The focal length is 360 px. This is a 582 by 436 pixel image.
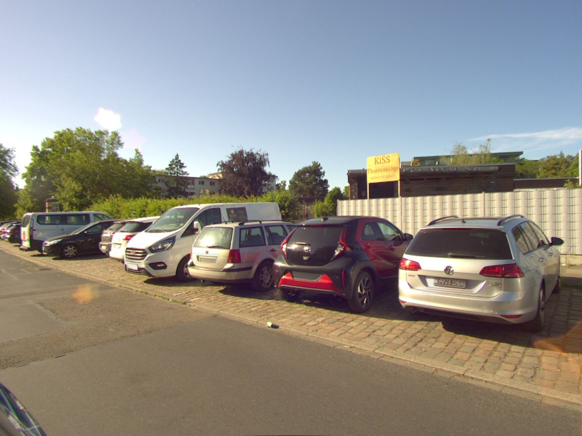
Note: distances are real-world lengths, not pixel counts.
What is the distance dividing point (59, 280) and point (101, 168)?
25692mm

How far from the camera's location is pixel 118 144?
3568 centimetres

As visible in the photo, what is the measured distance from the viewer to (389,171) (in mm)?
12298

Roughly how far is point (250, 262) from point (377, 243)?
101 inches

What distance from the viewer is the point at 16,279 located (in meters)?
9.99

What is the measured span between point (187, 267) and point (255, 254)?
153 cm

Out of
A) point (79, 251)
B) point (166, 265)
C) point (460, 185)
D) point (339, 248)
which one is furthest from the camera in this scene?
point (79, 251)

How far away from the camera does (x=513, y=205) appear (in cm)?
992

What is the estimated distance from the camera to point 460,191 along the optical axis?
518 inches

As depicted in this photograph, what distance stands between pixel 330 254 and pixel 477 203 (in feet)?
22.2

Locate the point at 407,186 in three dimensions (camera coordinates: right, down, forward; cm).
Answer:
(437, -115, 1356)

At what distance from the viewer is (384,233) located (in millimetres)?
6667

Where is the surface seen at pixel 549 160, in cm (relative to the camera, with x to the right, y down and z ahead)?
(4214, -910, 5911)

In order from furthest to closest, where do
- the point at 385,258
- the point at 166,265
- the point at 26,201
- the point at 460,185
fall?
the point at 26,201
the point at 460,185
the point at 166,265
the point at 385,258

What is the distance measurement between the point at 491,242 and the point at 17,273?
13147 mm

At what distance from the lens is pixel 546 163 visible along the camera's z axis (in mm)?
60468

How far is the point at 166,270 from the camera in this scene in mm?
8657

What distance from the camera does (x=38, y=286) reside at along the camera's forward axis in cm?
884

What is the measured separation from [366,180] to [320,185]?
62886 millimetres

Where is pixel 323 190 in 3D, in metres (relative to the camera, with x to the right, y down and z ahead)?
(6.89, -5.71, 77.68)

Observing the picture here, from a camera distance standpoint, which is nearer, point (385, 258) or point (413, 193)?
point (385, 258)

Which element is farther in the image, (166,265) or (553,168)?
(553,168)

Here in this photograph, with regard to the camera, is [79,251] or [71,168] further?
[71,168]
